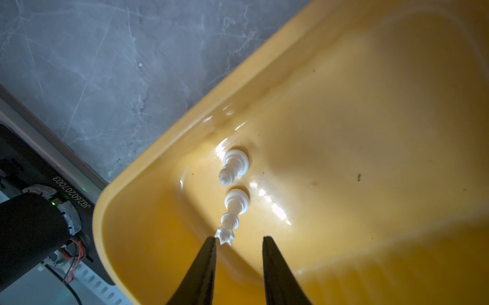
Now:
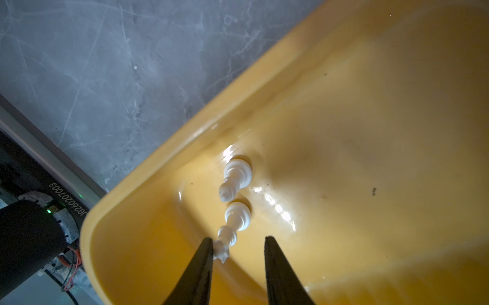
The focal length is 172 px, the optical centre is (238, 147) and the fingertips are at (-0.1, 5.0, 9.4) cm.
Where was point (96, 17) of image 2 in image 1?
[104, 18]
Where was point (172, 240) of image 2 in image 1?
[175, 228]
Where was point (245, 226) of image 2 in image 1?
[244, 210]
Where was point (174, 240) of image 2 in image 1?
[176, 228]
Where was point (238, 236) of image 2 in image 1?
[239, 219]
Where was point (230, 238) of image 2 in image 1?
[233, 222]
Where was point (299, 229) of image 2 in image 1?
[293, 214]
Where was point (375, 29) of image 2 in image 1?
[358, 29]
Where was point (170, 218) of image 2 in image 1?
[172, 206]
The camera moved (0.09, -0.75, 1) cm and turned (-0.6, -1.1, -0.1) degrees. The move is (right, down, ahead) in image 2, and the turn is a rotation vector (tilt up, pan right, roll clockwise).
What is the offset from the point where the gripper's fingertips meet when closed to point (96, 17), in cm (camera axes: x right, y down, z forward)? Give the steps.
In image 1: (104, 18)
Lens distortion: small
With the camera's turn undone = (104, 18) rotated by (0.6, 1.1, 0.1) degrees = (108, 17)
Shift in x = 108 - 96 = 12 px
Pixels from centre = 108 - 238 = -130 px
Depth = (focal length * move right - pixels from centre * move ahead) / shift = (172 * 0.09 - (-130) * 1) / 12 = (15.48 - (-130)) / 12 = 145.48 / 12 = 12.1 cm
Right of the camera: about -10.0 cm
Down from the camera: about -8.6 cm
From the fingertips = (right, down, depth) - fingertips = (-10.0, -8.6, 12.1) - (-0.1, 5.0, 9.4) = (-9.9, -13.6, 2.7) cm
If I closed now, would that point be between the fingertips? no
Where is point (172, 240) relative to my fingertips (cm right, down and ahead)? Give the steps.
In image 1: (175, 228)
Lens distortion: small
With the camera's turn undone = (175, 228) rotated by (0.6, 1.1, 0.1) degrees = (179, 225)
Shift in y = 225 - 240 = -15 px
Pixels from centre = 225 - 147 = 78 px
Depth = (focal length * move down - pixels from centre * move ahead) / shift = (172 * (-0.75) - 78 * 1) / (-15) = (-129 - 78) / (-15) = -207 / (-15) = 13.8 cm
Right of the camera: about -5.3 cm
Down from the camera: about 7.0 cm
From the fingertips = (right, down, depth) - fingertips = (-5.3, 7.0, 13.8) - (-0.1, 5.0, 9.4) = (-5.2, 2.0, 4.4) cm
If I closed now, would that point be between the fingertips? no
